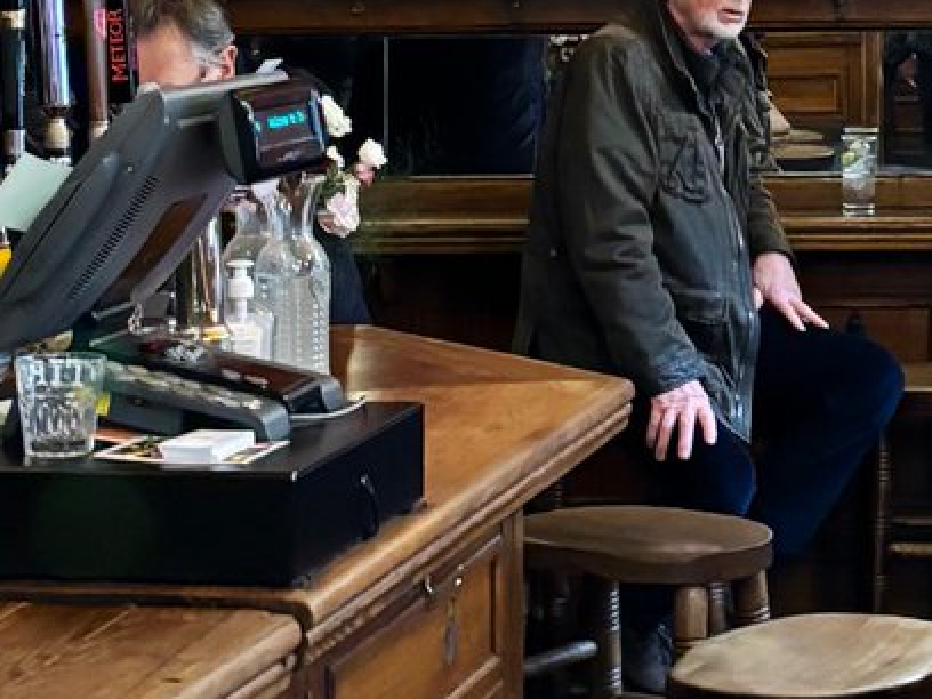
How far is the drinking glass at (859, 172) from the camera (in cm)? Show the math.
Edge pixels: (858, 127), (858, 217)
Real size ≈ 19.2 cm
Size in pixels = 217 - 127 = 90 px
Focal length ≈ 2790 px
Depth = focal length · real size / size in pixels = 2790 · 19.2 / 90 = 595.2 cm
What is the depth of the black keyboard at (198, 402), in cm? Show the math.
Edge pixels: (109, 394), (285, 411)
Real size ≈ 15.3 cm
Size in pixels = √((285 - 109)² + (411 - 394)²) = 177 px
Depth = focal length · real size / size in pixels = 2790 · 15.3 / 177 = 241.2 cm
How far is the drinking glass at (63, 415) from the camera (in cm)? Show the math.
Edge pixels: (58, 353), (58, 462)
Real size ≈ 9.1 cm
Size in pixels = 462 - 353 = 109 px
Depth = focal length · real size / size in pixels = 2790 · 9.1 / 109 = 232.9 cm
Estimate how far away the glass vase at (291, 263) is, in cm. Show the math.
Edge pixels: (285, 180), (299, 369)
Real size ≈ 20.9 cm
Size in pixels = √((299 - 285)² + (369 - 180)²) = 190 px
Depth = focal length · real size / size in pixels = 2790 · 20.9 / 190 = 306.9 cm
